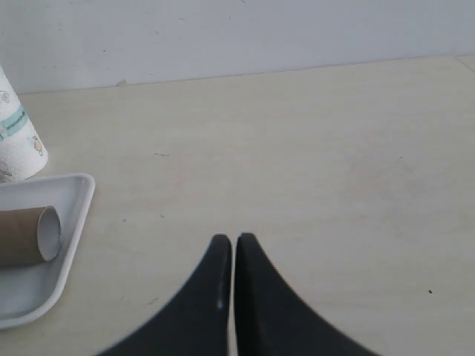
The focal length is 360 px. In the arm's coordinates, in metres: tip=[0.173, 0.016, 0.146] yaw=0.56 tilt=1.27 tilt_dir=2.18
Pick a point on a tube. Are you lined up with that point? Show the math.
Tube: at (29, 236)
Where the gripper would land if it went straight down: below the picture
Error right in the picture: about -0.194 m
Error up in the picture: about 0.139 m
Picture right, in the arm's axes = (cos(yaw), sin(yaw)) = (cos(0.56), sin(0.56)) = (0.847, 0.531)
Picture up, in the arm's axes = (-sin(yaw), cos(yaw)) = (-0.531, 0.847)
Move = error right * picture right + error up * picture up = -0.194 * (0.847, 0.531) + 0.139 * (-0.531, 0.847) = (-0.238, 0.015) m
New position = tip + move = (0.173, 0.016) + (-0.238, 0.015) = (-0.065, 0.031) m
Distance to move = sqrt((-0.238)^2 + 0.015^2) = 0.238 m
Lined up (within 0.02 m)? 0.238 >= 0.02, so no
